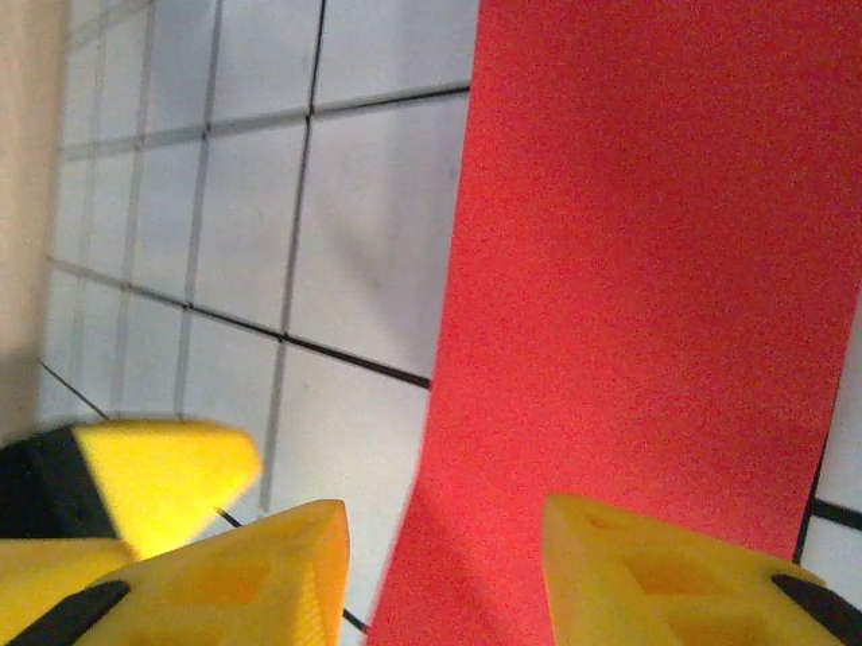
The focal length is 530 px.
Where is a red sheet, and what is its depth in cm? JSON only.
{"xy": [656, 269], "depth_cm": 13.4}
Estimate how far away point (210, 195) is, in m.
0.294
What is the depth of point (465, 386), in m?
0.173
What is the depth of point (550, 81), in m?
0.154
